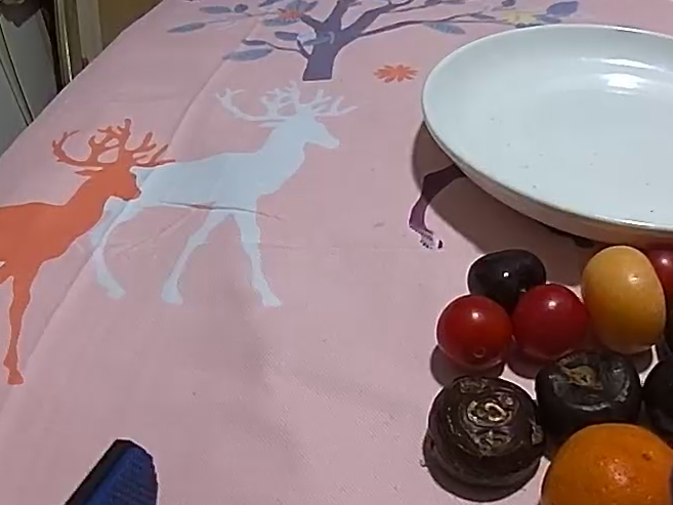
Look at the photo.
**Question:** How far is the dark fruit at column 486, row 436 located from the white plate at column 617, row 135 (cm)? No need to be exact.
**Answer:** 25 cm

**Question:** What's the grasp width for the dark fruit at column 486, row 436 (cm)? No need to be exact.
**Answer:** 4 cm

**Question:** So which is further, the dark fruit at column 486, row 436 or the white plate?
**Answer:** the white plate

